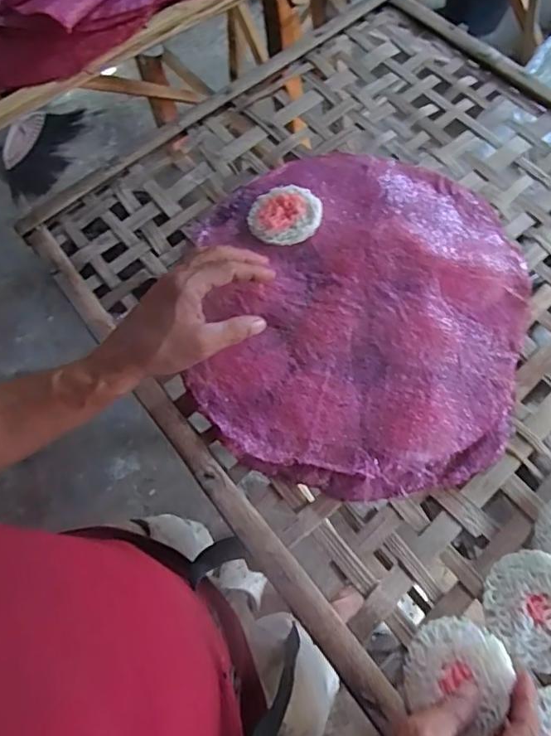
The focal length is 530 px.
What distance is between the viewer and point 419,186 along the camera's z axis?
55.4 centimetres

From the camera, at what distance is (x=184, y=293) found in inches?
16.44

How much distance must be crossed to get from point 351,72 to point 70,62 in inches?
13.18

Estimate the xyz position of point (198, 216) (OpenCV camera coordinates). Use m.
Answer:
(-0.085, -0.175, 0.590)

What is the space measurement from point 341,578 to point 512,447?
0.602 feet

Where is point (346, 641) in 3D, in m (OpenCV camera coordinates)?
(0.058, 0.206, 0.433)

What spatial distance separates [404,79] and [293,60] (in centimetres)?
14.9

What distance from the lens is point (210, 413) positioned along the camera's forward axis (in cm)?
50.2

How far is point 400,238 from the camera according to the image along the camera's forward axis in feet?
1.693

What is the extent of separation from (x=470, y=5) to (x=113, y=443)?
6.008 ft

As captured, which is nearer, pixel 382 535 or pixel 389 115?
pixel 382 535

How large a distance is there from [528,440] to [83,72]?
59.2cm

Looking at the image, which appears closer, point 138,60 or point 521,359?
point 521,359

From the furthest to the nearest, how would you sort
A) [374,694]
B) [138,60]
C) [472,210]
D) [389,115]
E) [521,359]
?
[138,60] → [389,115] → [472,210] → [521,359] → [374,694]

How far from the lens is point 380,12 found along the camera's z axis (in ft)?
2.161

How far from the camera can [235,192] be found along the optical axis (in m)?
0.590

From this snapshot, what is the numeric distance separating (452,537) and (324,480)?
0.383ft

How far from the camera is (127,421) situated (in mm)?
1439

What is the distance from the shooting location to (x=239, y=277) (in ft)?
1.470

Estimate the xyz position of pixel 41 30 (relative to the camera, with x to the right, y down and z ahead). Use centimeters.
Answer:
(-26.0, -38.2, 57.3)

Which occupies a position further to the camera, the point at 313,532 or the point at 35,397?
the point at 313,532

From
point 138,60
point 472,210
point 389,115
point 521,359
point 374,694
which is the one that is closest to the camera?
point 374,694

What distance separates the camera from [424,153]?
0.578 meters
